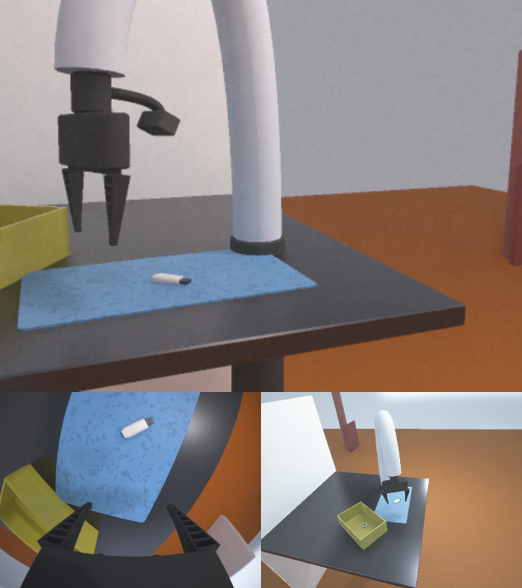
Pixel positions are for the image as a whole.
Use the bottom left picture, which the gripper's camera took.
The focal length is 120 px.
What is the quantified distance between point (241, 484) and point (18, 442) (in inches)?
76.40

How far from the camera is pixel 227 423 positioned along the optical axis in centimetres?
15.7

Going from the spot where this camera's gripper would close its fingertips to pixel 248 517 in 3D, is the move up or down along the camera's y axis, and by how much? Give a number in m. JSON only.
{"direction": "down", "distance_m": 0.511}

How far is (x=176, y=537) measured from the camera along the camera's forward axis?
1425mm

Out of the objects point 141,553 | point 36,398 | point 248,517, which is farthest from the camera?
point 248,517

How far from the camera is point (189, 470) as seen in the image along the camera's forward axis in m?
0.207

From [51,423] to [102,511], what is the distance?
20.3 centimetres

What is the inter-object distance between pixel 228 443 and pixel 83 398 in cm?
132.6

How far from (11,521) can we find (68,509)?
0.188 metres

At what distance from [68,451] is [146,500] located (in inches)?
6.78

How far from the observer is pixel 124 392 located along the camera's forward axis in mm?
140

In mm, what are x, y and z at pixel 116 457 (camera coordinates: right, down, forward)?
(-23, -53, 191)

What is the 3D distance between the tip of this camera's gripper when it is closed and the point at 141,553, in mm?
259

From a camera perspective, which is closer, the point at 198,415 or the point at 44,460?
the point at 198,415

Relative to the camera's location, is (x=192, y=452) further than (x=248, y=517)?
No

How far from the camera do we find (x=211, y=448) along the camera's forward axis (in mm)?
186

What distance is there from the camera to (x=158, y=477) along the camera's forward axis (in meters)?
0.210

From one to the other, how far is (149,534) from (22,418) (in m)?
0.408

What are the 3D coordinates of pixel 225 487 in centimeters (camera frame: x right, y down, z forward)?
(114.2, -2.8, 109.0)

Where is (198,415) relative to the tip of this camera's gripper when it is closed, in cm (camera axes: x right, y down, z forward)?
(12.2, -15.2, 1.0)

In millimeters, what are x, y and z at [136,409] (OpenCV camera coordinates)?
(9, -125, 154)

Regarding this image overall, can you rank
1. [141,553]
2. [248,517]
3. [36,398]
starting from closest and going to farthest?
[36,398], [141,553], [248,517]

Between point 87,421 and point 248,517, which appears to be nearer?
point 87,421

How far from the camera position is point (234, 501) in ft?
3.957

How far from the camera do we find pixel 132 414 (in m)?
0.158

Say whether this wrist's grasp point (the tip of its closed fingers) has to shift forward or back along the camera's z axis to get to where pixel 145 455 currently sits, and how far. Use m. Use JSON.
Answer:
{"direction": "forward", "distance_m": 0.044}

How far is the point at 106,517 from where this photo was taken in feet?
0.833
